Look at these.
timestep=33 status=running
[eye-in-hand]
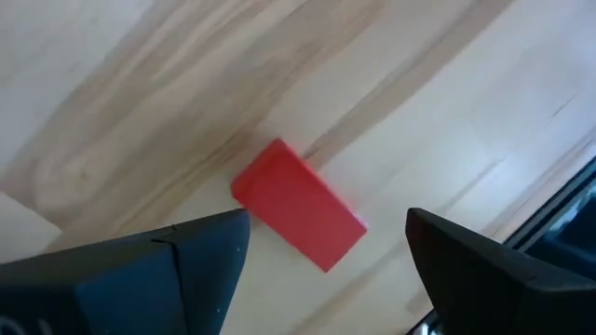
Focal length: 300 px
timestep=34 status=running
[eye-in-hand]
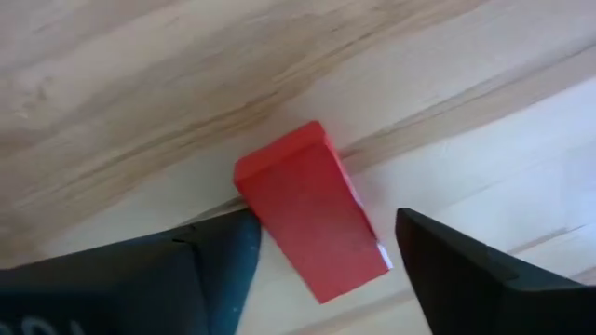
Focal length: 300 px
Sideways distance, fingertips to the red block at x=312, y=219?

6 mm to the left

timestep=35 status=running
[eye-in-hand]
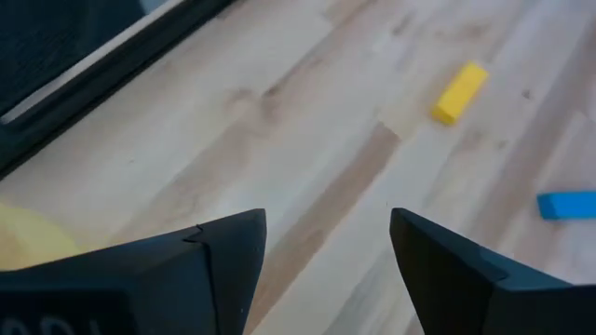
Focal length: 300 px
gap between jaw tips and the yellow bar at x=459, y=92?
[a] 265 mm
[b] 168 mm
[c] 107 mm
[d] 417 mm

a

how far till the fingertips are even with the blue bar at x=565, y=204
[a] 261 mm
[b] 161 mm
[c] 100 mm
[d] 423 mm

b

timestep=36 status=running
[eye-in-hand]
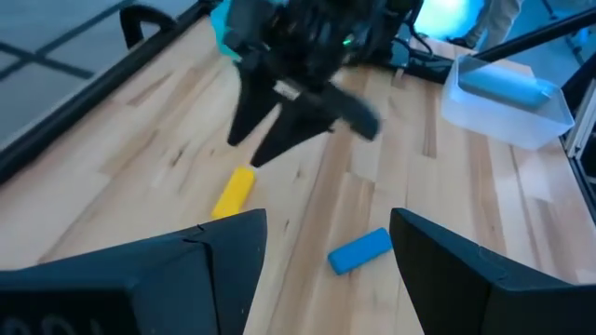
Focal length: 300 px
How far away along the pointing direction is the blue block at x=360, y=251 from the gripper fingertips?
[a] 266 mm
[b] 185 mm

b

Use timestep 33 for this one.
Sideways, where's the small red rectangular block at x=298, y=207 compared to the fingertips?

11 mm to the left

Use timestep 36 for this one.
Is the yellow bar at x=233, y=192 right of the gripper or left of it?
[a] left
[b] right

a

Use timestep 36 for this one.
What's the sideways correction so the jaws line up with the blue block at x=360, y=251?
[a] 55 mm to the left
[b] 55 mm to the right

b

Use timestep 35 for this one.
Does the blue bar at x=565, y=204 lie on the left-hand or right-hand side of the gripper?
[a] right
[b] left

a

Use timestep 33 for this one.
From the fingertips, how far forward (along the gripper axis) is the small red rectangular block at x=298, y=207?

25 mm

